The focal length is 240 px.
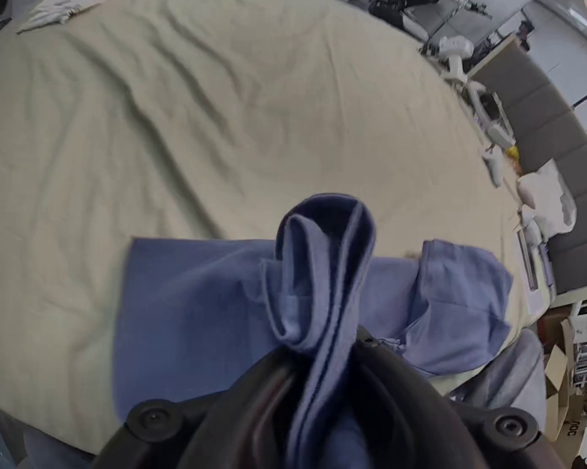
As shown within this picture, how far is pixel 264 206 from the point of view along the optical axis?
0.214m

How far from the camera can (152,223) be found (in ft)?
0.575

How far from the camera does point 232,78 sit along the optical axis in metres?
0.256

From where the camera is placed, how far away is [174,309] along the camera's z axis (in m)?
0.156

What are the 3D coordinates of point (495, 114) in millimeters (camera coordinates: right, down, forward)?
(706, -442, 573)

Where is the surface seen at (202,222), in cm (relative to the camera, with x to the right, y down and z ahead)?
(-7.5, -1.0, 18.9)

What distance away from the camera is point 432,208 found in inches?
11.90

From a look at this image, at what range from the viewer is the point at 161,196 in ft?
0.604

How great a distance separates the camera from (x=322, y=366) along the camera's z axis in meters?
0.079

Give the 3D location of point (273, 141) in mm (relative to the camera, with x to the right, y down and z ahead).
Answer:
(-23, -98, 243)

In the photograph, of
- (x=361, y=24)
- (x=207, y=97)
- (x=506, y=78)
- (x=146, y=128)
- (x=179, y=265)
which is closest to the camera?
(x=179, y=265)

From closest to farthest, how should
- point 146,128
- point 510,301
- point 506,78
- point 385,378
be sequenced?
point 385,378
point 146,128
point 510,301
point 506,78

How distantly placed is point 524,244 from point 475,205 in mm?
248

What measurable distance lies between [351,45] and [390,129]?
0.882ft

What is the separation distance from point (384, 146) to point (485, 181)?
1.123ft

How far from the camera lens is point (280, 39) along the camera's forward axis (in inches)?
12.81

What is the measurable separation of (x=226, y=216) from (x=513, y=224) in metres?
0.642

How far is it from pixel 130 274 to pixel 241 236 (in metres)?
0.096

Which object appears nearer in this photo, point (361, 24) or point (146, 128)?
point (146, 128)

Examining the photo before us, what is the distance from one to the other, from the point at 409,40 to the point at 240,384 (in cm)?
113.2

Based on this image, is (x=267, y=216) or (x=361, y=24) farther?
(x=361, y=24)

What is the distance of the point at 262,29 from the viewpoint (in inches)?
12.69

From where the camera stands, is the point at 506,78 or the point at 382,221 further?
the point at 506,78
